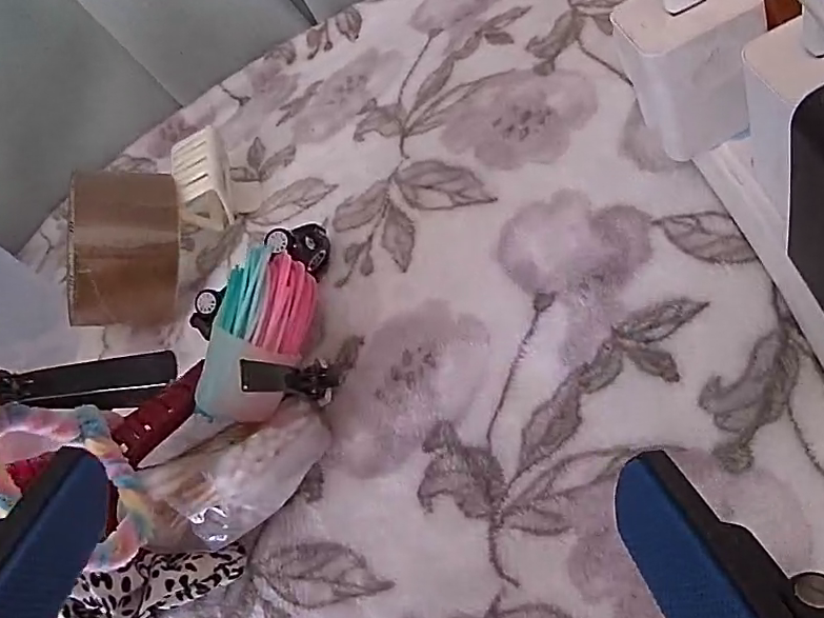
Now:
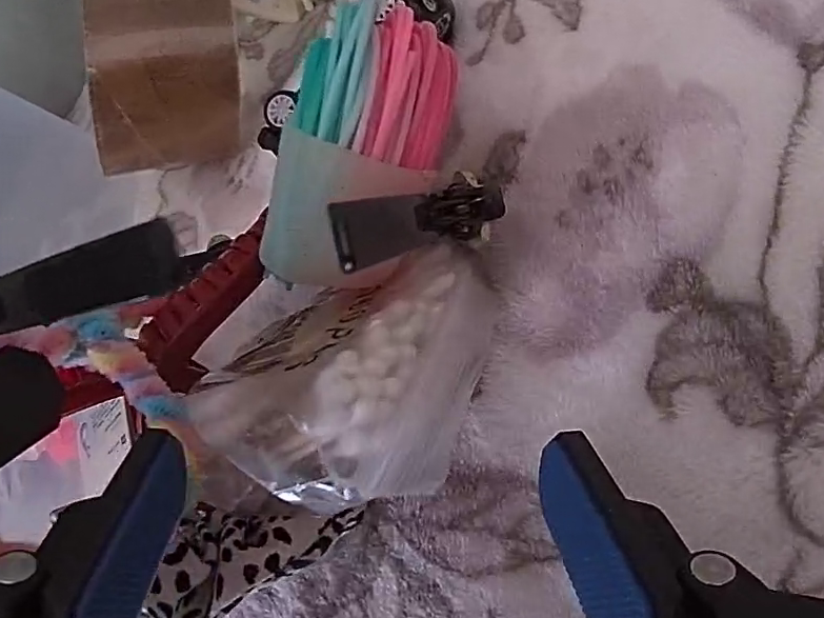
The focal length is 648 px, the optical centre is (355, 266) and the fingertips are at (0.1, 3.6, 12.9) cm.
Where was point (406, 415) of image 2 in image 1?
[263, 482]
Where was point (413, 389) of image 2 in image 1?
[269, 471]
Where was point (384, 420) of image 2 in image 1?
[250, 480]
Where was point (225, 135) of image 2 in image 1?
[162, 309]
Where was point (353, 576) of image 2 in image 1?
[235, 613]
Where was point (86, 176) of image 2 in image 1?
[43, 321]
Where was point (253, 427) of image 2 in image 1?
[182, 487]
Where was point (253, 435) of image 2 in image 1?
[181, 491]
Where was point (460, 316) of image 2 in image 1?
[306, 443]
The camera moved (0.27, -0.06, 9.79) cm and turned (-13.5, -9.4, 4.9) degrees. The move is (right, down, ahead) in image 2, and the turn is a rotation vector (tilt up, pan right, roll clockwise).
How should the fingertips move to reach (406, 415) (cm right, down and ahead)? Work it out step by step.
Match in image 1: (263, 482)
Lens distortion: too large to triangulate
Depth ≈ 11.6 cm
Right of the camera = (x - centre x) * depth / focal length = (406 - 355) * 11.6 / 648 = 0.9 cm
Down from the camera = (y - centre y) * depth / focal length = (415 - 266) * 11.6 / 648 = 2.7 cm
Offset = (right, down, depth) - fingertips = (0.9, 2.7, 11.6) - (0.1, 3.6, 12.9) = (0.8, -0.9, -1.3) cm
Would closing now pinch that exact spot? maybe
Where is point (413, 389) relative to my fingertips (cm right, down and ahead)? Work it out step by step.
Match in image 1: (269, 471)
Lens distortion: too large to triangulate
Depth ≈ 11.8 cm
Right of the camera = (x - centre x) * depth / focal length = (413 - 355) * 11.8 / 648 = 1.1 cm
Down from the camera = (y - centre y) * depth / focal length = (389 - 266) * 11.8 / 648 = 2.2 cm
Offset = (right, down, depth) - fingertips = (1.1, 2.2, 11.8) - (0.1, 3.6, 12.9) = (1.0, -1.4, -1.1) cm
Would closing now pinch that exact spot? maybe
